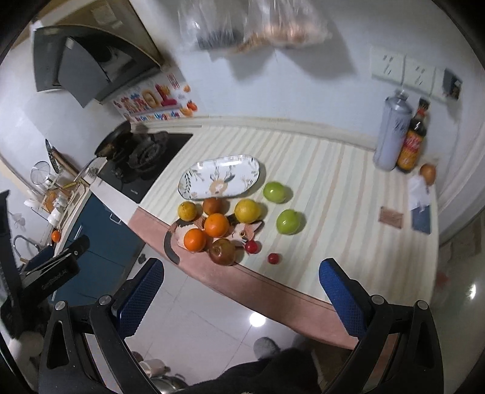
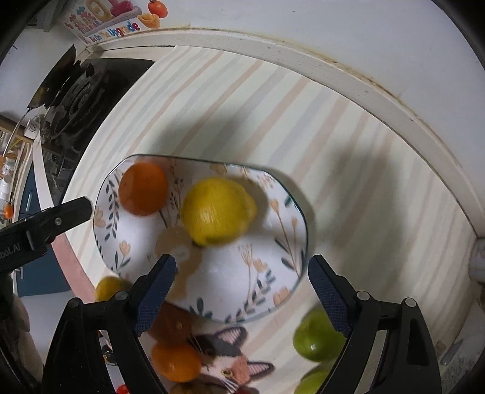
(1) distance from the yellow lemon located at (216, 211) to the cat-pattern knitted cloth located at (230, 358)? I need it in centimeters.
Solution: About 19.2 cm.
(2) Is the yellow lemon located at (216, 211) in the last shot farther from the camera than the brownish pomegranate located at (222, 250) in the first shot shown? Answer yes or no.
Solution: No.
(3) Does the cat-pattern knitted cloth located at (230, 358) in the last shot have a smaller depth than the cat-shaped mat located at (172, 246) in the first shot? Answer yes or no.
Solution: Yes.
